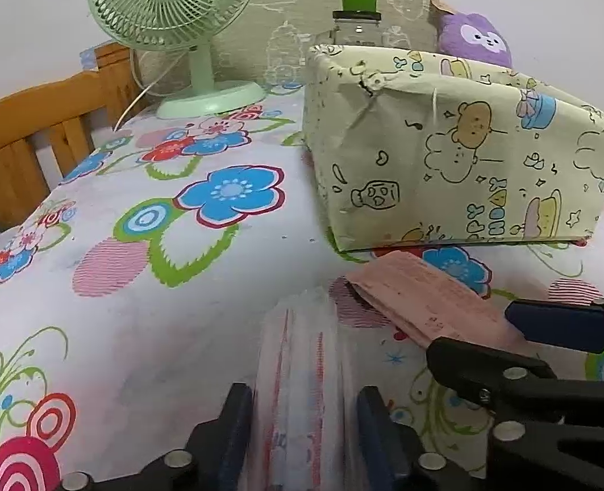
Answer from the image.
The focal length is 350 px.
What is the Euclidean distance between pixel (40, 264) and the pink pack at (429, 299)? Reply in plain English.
Just about 257mm.

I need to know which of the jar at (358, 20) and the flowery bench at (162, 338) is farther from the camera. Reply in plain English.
The jar is further.

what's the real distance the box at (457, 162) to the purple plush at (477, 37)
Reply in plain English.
~508mm

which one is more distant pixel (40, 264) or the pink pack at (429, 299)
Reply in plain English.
Pixel (40, 264) lies farther out.

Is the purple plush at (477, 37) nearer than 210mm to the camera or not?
no

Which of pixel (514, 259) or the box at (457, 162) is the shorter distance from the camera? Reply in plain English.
The box at (457, 162) is in front.

